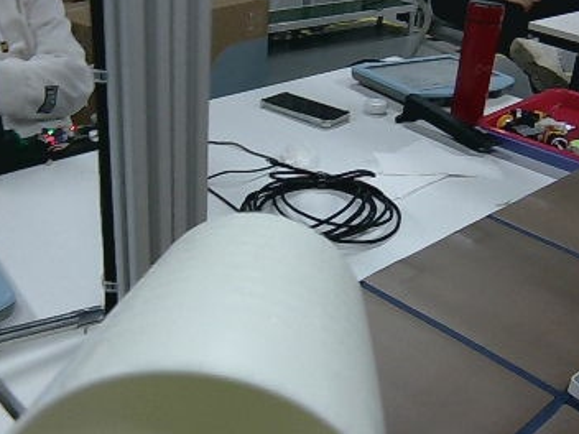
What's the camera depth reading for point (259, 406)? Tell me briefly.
18 cm.

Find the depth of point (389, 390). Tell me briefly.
About 64 cm.

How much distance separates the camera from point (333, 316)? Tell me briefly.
About 17 cm.

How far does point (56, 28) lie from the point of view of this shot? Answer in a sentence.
I'd say 142 cm.

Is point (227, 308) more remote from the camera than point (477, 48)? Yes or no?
no

